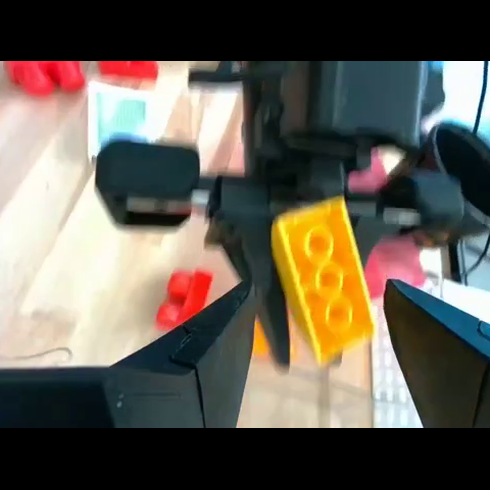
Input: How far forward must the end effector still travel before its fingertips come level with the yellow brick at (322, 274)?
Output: about 1.1 in
